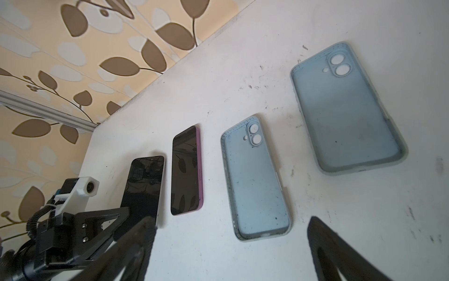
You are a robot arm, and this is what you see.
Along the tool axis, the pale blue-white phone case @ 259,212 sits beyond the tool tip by 7.5 centimeters.
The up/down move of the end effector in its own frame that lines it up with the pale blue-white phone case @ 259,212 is 8.1 centimeters down.
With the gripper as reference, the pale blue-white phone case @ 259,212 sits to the right.
